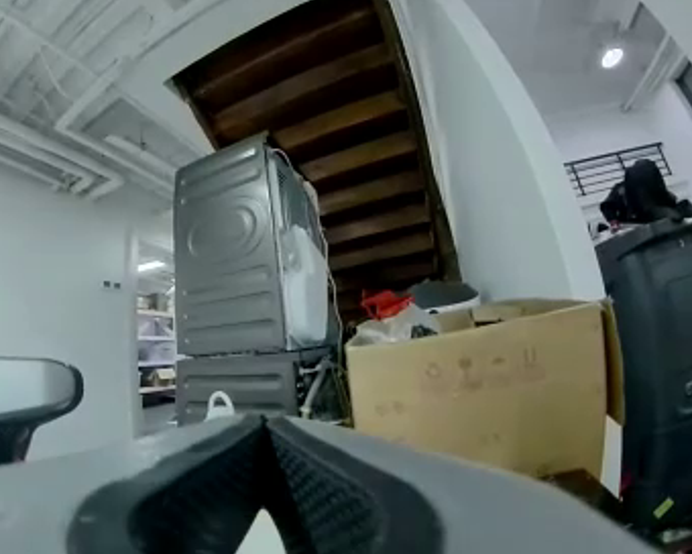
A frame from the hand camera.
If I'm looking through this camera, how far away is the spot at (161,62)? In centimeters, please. 123.2
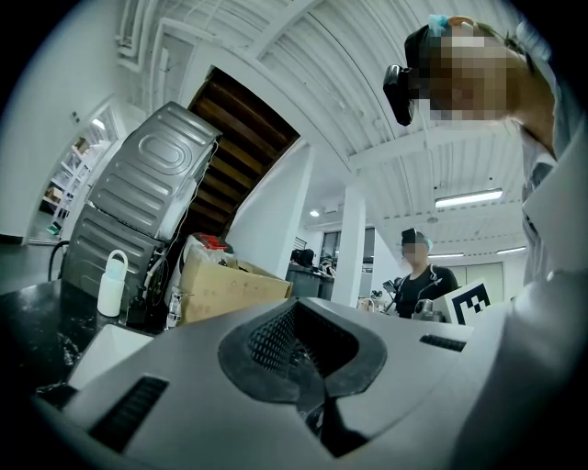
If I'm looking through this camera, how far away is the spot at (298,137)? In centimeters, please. 156.7
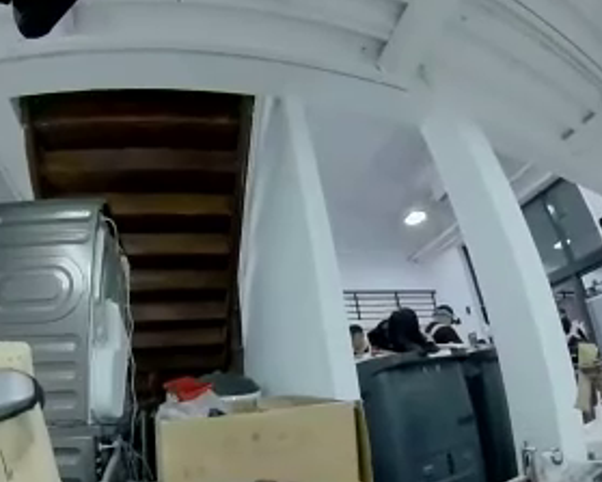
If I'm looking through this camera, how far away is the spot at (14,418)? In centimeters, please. 12.8
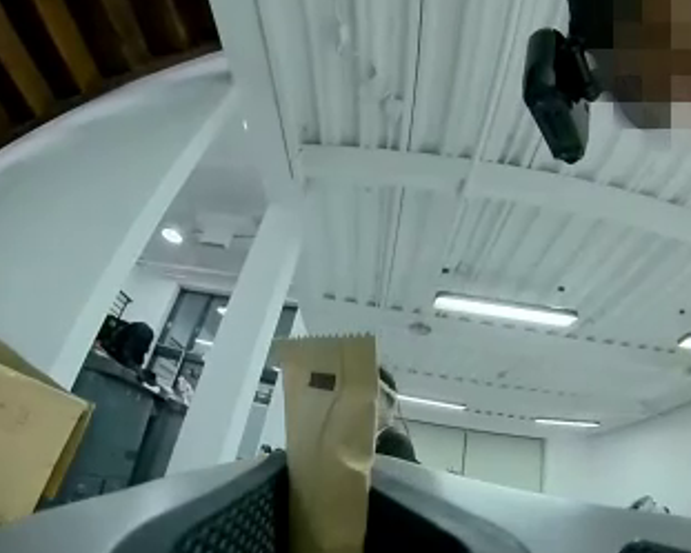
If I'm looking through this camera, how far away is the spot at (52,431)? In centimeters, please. 50.9
